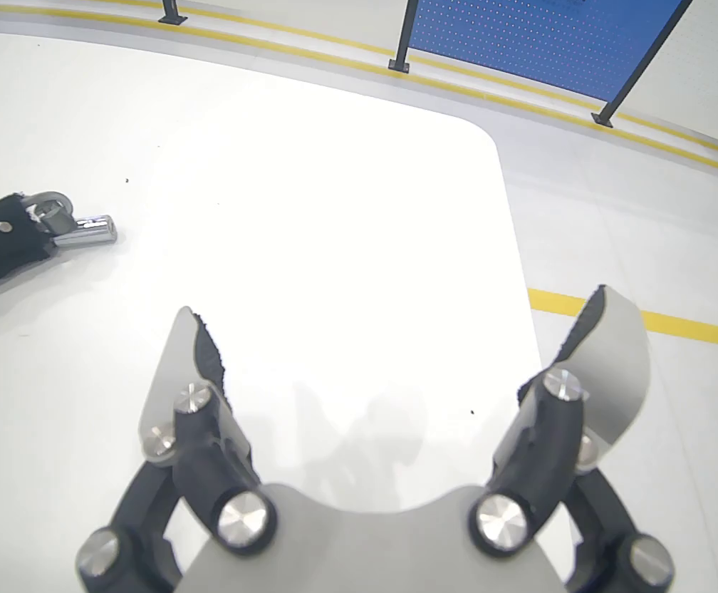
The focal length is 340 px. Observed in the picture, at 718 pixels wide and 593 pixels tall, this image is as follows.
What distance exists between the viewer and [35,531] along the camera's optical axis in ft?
0.53

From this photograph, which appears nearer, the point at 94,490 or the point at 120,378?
the point at 94,490

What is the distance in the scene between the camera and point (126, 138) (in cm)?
31.4

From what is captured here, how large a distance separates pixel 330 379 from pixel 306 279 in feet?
0.26

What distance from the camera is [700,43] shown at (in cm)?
165.9

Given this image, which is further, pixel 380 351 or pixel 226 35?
pixel 226 35

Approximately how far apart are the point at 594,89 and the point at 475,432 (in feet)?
8.93

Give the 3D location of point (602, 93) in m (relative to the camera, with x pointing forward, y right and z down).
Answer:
(2.040, 1.577, -1.316)

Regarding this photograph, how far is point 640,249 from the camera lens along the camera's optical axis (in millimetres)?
1478

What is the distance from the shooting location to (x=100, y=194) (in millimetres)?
275

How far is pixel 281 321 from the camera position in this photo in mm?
238

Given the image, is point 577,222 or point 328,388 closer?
point 328,388

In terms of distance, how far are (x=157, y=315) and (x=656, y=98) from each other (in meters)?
2.98

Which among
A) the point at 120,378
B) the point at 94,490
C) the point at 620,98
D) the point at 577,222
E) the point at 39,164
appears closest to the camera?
the point at 94,490

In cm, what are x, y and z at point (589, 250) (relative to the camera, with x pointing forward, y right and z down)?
(143.4, 101.8, -20.2)

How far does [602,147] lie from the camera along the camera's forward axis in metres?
1.95

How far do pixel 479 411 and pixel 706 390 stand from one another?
5.031ft

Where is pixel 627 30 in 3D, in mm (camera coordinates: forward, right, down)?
(1735, 1535, -1528)

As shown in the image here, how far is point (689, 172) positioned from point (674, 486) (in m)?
2.04

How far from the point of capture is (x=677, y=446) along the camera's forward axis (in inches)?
39.82

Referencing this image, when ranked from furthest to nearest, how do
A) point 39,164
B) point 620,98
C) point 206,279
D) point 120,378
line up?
1. point 620,98
2. point 39,164
3. point 206,279
4. point 120,378

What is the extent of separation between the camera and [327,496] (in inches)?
7.39

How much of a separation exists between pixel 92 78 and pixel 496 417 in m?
0.51
